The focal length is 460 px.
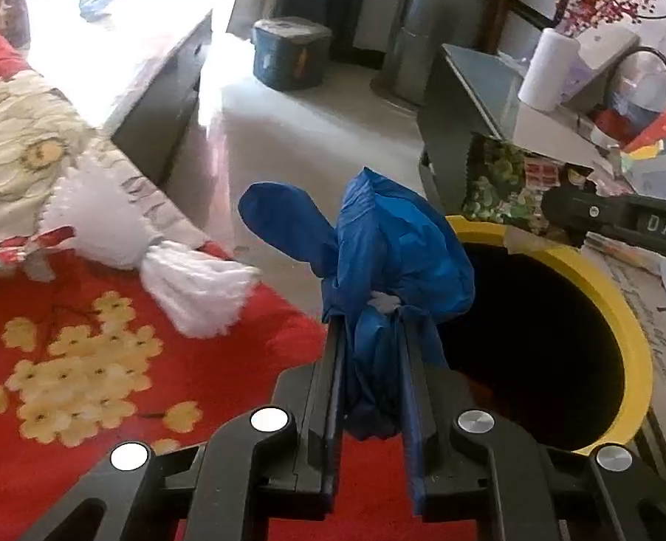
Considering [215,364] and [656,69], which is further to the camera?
[656,69]

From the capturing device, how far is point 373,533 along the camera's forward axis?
0.163 m

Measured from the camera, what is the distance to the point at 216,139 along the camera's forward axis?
1.412 meters

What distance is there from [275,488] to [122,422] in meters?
0.146

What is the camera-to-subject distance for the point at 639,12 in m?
0.703

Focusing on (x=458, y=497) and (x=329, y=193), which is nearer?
(x=458, y=497)

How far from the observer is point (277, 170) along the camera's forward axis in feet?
4.419

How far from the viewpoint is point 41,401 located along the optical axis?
176 millimetres

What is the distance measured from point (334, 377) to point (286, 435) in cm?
2.1

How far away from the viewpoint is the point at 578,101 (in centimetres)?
98.6

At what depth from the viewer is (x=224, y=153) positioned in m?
1.363

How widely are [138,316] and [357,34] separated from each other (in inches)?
80.81

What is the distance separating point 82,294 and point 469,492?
0.224 metres

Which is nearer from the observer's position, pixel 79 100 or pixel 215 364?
pixel 215 364

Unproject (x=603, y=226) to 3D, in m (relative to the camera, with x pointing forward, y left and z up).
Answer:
(0.171, -0.117, 0.017)

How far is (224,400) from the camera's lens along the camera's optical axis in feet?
0.652

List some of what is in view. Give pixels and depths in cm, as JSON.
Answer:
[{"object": "yellow-rimmed bin", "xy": [634, 335], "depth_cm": 35.2}, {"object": "crumpled blue plastic bag", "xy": [383, 246], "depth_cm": 12.3}]

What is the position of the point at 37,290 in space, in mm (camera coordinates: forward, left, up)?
(213, 164, -15)
